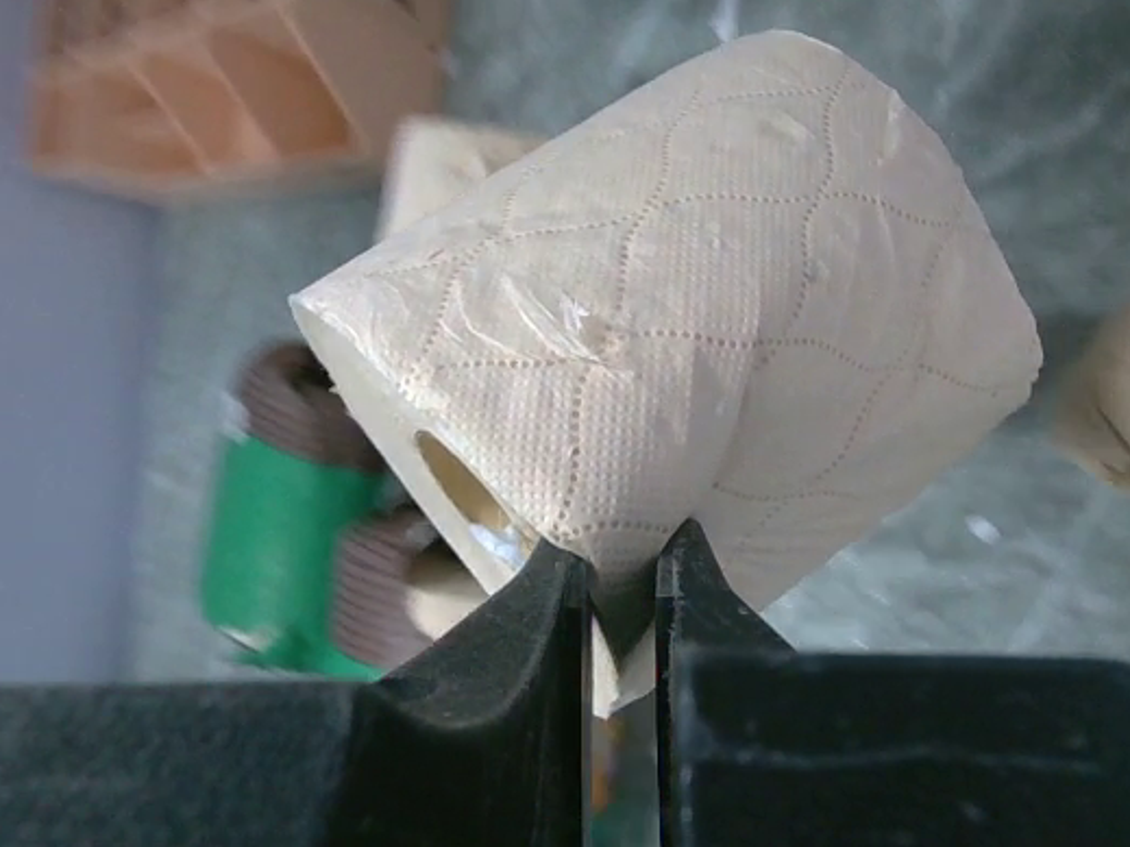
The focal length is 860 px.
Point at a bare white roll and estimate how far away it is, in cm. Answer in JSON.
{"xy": [734, 308], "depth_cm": 13.8}
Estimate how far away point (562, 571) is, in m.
0.11
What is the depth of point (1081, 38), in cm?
27.1
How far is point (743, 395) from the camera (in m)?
0.14
